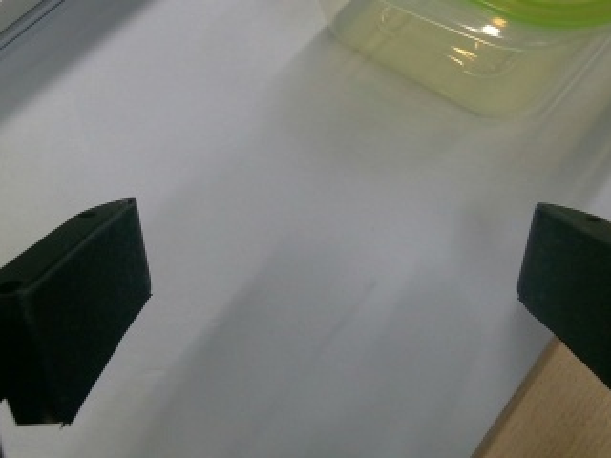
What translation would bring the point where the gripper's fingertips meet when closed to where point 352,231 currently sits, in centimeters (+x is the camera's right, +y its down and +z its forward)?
(0.5, -0.1, 1.9)

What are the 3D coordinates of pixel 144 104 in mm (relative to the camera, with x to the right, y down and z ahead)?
(-65, -50, 166)

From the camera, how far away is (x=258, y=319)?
123 millimetres

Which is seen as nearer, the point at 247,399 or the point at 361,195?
the point at 247,399

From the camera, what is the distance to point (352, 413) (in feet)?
0.36

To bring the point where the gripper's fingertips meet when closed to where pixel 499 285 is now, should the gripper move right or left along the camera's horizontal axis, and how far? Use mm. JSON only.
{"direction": "right", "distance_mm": 45}

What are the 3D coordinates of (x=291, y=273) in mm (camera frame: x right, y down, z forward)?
(-4, 14, 127)

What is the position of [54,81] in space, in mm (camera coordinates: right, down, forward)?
(-110, -65, 180)

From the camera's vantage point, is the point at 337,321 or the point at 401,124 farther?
the point at 401,124

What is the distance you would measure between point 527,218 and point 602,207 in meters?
0.02

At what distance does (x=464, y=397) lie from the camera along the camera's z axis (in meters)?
0.11

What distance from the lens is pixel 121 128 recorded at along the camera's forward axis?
163mm

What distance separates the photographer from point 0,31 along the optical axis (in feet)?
0.61

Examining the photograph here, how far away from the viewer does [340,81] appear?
156 millimetres

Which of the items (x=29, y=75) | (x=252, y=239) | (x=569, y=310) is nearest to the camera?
(x=569, y=310)

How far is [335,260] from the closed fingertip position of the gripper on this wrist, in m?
0.02

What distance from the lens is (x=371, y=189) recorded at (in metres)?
0.14

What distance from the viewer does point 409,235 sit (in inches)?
4.99

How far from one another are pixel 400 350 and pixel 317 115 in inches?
3.39

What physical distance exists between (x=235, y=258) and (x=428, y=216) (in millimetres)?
62

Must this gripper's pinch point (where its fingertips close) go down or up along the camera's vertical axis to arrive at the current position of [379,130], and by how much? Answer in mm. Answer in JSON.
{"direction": "up", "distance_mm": 36}

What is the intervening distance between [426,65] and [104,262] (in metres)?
0.13

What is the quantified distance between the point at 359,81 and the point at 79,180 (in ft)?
0.37

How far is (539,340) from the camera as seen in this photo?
0.11 metres

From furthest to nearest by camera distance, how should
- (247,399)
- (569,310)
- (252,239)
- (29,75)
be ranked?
1. (29,75)
2. (252,239)
3. (247,399)
4. (569,310)

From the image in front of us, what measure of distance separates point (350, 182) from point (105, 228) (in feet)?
0.26
